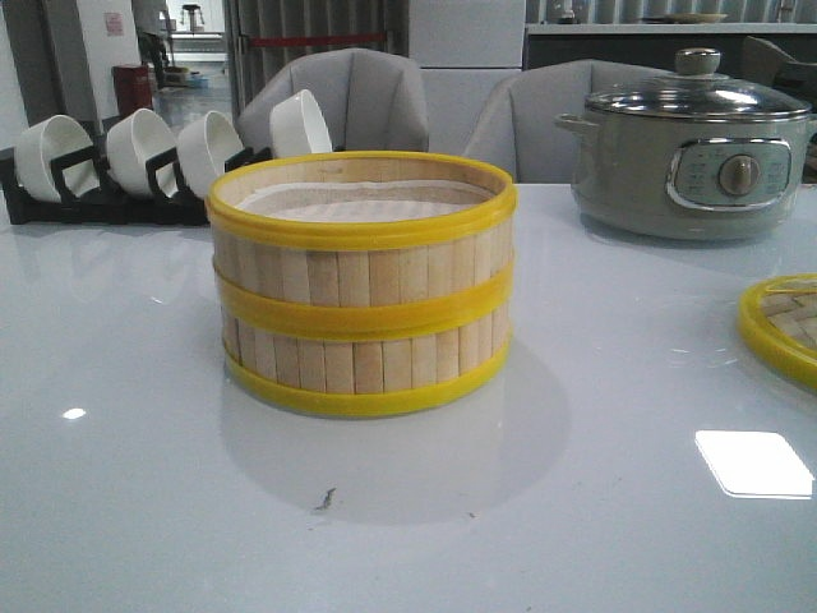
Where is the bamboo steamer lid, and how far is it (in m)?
(778, 316), 0.479 m
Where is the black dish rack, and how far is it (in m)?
(151, 203), 0.787 m
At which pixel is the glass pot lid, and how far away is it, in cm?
(698, 88), 69.7 cm
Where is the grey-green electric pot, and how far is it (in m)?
(641, 178), 0.665 m
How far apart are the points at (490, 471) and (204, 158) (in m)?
0.535
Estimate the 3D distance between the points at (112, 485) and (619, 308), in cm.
41.9
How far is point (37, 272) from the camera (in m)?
0.637
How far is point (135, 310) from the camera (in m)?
0.560
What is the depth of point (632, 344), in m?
0.495
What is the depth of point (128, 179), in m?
0.764
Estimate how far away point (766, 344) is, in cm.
45.5
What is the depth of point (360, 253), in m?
0.358
